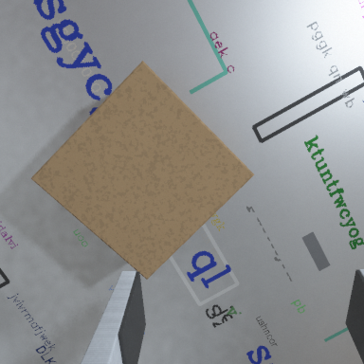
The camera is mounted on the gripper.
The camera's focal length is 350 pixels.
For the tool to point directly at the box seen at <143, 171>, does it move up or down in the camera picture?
Up

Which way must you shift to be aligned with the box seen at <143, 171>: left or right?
Left

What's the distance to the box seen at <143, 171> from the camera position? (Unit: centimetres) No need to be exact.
About 16 centimetres

